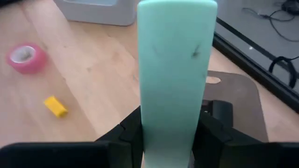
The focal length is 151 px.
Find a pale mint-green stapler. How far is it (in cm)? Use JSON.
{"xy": [174, 70], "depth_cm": 5.4}
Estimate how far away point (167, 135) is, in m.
0.070
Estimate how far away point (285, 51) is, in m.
1.419
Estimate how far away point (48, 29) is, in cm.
35.9
